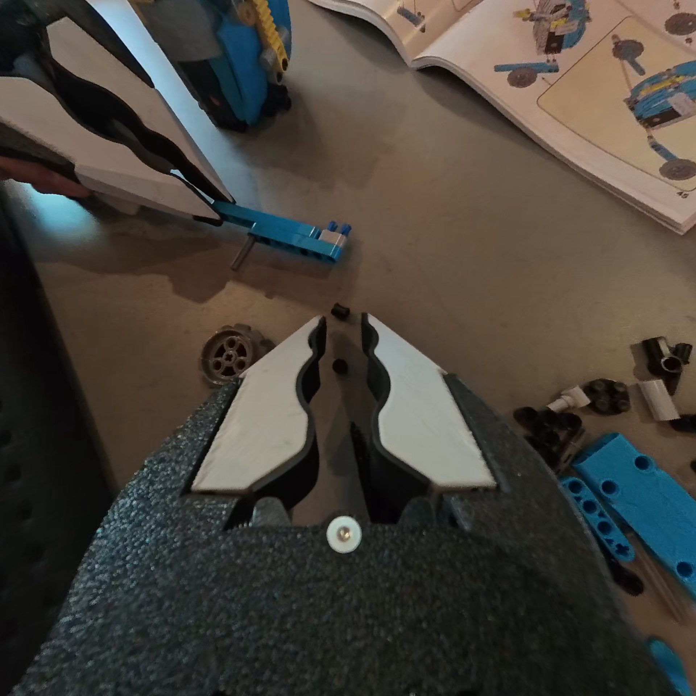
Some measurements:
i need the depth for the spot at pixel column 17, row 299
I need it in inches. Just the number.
7.7
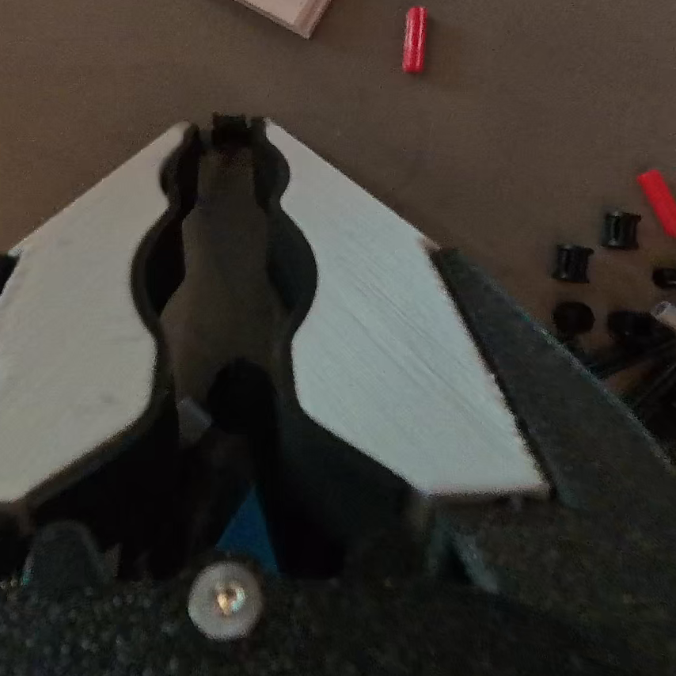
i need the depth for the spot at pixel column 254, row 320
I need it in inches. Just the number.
6.0
